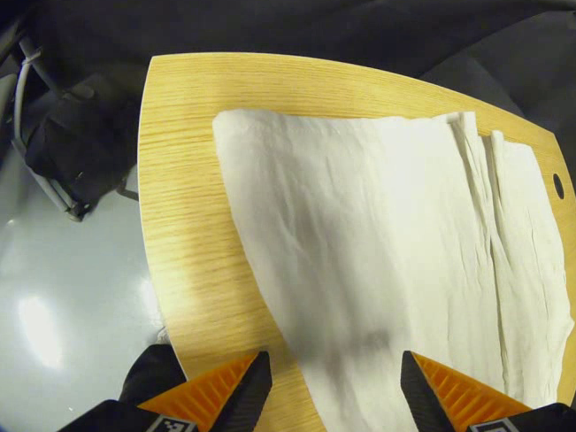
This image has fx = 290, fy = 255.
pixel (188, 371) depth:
128 mm.
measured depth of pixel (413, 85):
233 mm.
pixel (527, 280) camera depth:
226 mm.
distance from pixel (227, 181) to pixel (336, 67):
148 mm.
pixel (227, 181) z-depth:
158 mm.
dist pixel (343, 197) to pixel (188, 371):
151 mm.
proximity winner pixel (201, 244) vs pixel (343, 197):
Pixel (201, 244).
